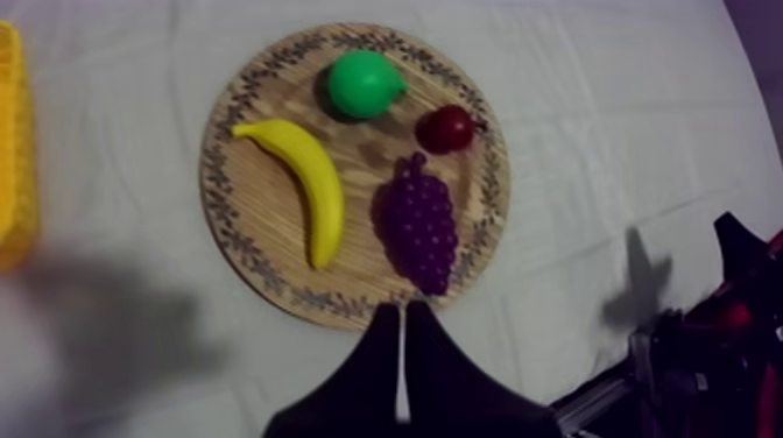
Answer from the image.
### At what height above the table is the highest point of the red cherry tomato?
about 4.8cm

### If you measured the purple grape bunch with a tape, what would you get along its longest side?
about 14.0cm

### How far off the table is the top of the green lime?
about 6.3cm

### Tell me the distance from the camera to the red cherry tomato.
about 44.6cm

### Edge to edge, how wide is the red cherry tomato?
about 5.9cm

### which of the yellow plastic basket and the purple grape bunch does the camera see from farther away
the purple grape bunch

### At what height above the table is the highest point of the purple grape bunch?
about 5.3cm

